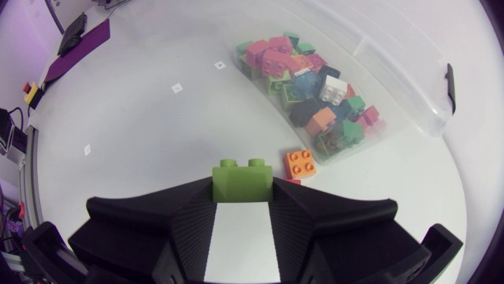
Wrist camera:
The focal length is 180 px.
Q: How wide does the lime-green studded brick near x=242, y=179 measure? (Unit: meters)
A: 0.019
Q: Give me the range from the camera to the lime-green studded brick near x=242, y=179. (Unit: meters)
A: 0.090
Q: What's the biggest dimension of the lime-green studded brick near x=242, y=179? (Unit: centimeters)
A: 3.2
